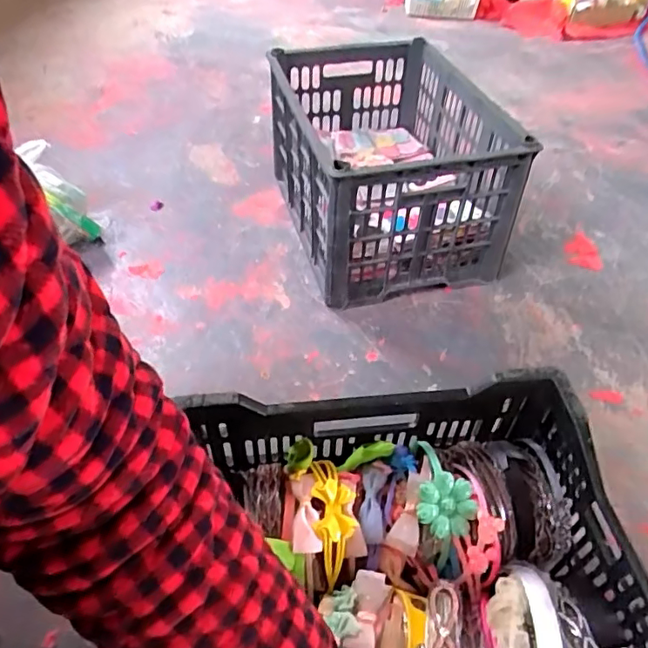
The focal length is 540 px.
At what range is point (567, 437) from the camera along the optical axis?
51.4 cm

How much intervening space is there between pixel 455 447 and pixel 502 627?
19.2 cm

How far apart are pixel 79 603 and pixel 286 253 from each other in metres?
0.83

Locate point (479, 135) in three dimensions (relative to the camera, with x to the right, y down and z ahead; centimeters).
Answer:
(28.6, -34.7, 98.8)

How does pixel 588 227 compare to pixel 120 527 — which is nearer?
pixel 120 527

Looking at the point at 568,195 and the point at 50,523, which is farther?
the point at 568,195

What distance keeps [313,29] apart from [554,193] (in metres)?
1.45

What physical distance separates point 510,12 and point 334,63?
97.4 centimetres

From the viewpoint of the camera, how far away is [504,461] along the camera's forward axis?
0.54m

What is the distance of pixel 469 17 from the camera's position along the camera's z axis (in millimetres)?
1868

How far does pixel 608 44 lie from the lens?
176.5 centimetres

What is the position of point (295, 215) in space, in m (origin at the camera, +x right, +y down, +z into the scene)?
(-0.060, -0.231, 1.147)

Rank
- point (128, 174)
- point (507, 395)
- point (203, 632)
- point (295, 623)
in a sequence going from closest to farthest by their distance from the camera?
point (203, 632) → point (295, 623) → point (507, 395) → point (128, 174)

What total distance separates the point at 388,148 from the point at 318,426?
771mm

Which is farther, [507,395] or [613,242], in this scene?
[613,242]

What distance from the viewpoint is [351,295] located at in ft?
3.12

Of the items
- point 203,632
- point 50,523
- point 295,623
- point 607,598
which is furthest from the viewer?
point 607,598

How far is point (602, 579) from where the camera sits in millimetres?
480

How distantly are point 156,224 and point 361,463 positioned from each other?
0.80 m

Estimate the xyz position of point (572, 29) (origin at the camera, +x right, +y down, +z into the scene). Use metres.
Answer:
(0.808, -0.958, 1.746)

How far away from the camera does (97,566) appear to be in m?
0.27

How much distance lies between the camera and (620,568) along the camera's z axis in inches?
17.73

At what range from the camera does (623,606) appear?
1.464 ft
